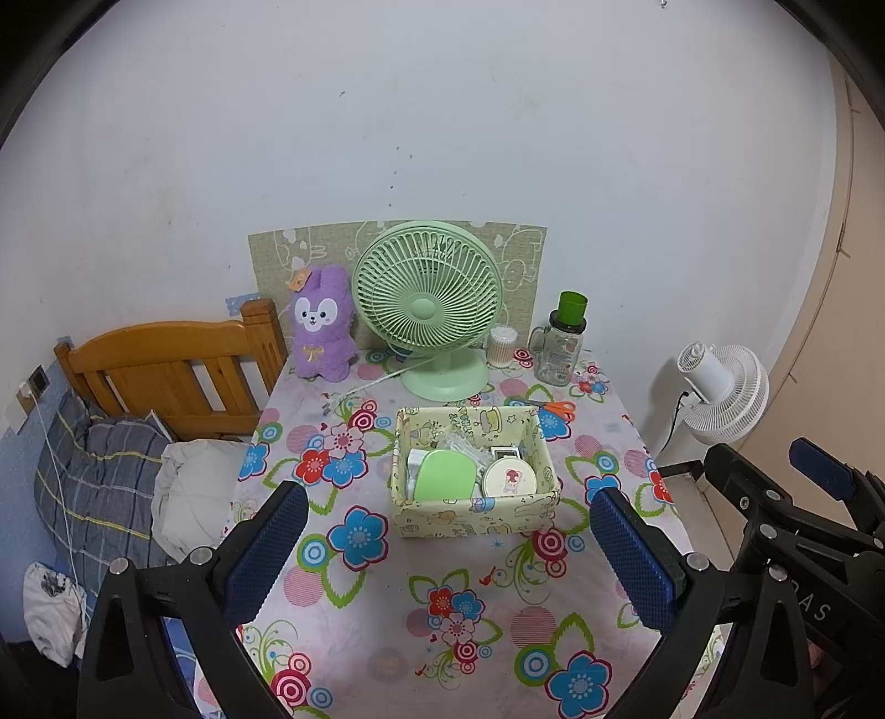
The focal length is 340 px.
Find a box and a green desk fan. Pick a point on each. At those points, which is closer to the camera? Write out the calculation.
Box: at (487, 428), depth ≈ 49.6 cm
Green desk fan: at (425, 283), depth ≈ 43.2 cm
Compare the depths: 43.2 < 49.6
Answer: green desk fan
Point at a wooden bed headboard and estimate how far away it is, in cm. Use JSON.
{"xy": [161, 363], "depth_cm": 66.8}
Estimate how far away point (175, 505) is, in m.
0.467
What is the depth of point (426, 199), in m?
0.556
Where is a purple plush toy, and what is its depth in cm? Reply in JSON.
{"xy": [324, 348], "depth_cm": 61.9}
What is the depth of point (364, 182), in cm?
52.2
